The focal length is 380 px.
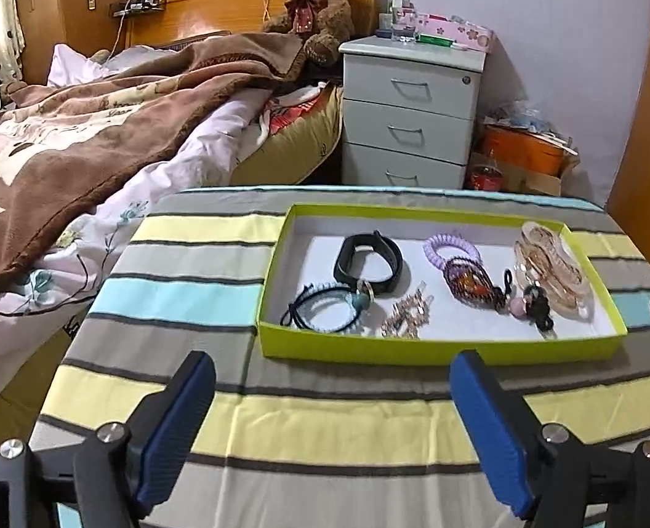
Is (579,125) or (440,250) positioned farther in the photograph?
(579,125)

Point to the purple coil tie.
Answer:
[452, 252]

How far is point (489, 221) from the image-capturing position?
1.118 ft

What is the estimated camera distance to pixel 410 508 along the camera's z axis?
0.174 m

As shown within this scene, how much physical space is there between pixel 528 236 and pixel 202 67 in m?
1.103

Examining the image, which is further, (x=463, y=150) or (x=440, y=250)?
(x=463, y=150)

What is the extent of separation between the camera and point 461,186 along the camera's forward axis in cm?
105.8

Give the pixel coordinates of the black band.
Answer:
(370, 258)

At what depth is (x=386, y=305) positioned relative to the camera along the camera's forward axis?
29.0 cm

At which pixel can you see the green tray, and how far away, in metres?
[436,348], 0.229 metres

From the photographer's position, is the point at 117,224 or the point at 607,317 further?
the point at 117,224

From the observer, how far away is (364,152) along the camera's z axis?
1122 millimetres

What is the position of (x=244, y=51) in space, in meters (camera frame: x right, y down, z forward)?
(-0.244, -0.637, 0.992)

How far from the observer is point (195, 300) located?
0.974 ft

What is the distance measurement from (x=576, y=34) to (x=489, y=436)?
4.942 ft

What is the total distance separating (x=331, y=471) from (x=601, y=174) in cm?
156.6

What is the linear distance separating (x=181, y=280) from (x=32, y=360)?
13.42 inches

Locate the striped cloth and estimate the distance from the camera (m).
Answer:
(338, 421), 0.219 m

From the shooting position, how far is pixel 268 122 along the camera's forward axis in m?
0.903

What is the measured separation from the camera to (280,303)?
0.938ft

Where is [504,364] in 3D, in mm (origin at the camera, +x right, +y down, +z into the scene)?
(127, 72, 242)
